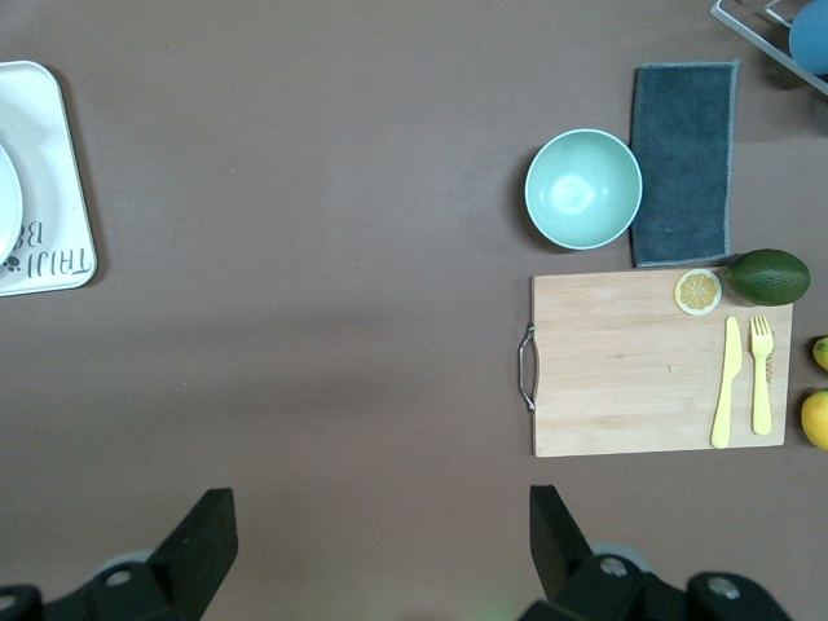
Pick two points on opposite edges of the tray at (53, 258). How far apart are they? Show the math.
True size ≈ 25.8 cm
Edges: (48, 71), (48, 290)
Apparent size = 290 - 71 = 219 px
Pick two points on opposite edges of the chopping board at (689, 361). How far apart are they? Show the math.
True size ≈ 32.4 cm
Edges: (538, 363), (789, 360)
Apparent size = √((789 - 538)² + (363 - 360)²) = 251 px
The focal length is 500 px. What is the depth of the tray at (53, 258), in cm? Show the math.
Distance = focal length × true size / apparent size = 500 × 25.8 / 219 = 58.9 cm
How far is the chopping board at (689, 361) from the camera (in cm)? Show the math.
Distance = focal length × true size / apparent size = 500 × 32.4 / 251 = 64.5 cm
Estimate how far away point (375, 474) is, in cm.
66.1
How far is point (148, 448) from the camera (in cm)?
65.4
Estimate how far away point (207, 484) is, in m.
0.662
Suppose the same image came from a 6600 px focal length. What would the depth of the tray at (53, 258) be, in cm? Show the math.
Distance = focal length × true size / apparent size = 6600 × 25.8 / 219 = 777.5 cm
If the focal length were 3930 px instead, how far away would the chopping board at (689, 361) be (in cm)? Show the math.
Distance = focal length × true size / apparent size = 3930 × 32.4 / 251 = 507.3 cm
